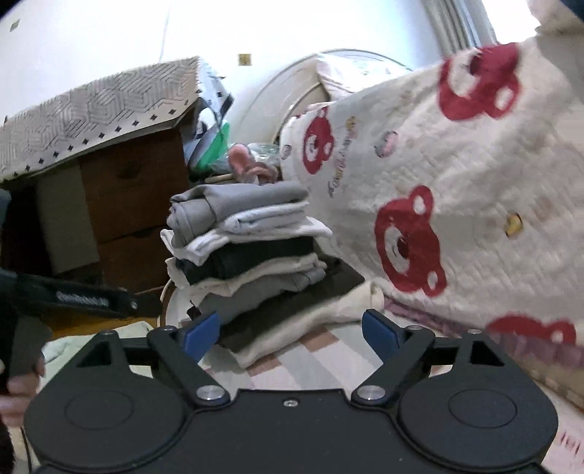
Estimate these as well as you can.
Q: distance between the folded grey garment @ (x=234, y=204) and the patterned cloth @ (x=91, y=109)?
Roughly 0.553 m.
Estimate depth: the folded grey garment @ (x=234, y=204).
It's about 0.434 m away.
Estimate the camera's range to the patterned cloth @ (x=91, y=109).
Looks like 0.516 m.
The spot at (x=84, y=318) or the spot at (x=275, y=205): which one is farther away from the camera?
That would be the spot at (x=84, y=318).
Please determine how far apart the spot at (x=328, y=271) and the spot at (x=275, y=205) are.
They're about 0.201 m apart.
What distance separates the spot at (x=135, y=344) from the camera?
0.079 m, roughly.
